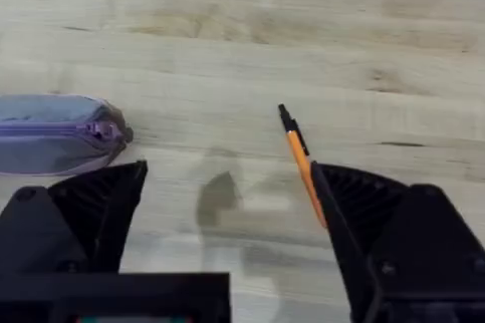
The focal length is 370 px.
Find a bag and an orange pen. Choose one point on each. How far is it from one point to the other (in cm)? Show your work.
Bag: at (18, 133), depth ≈ 34.0 cm
Orange pen: at (295, 137), depth ≈ 40.7 cm
Offset across the image ≈ 27.0 cm
Depth offset = 40.7 − 34.0 = 6.7 cm
Total distance = √(offset across the image² + depth offset²) = √(27.0² + 6.7²) = 27.8 cm
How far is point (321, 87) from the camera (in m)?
0.423
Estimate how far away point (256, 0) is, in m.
0.444
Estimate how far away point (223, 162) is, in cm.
41.7
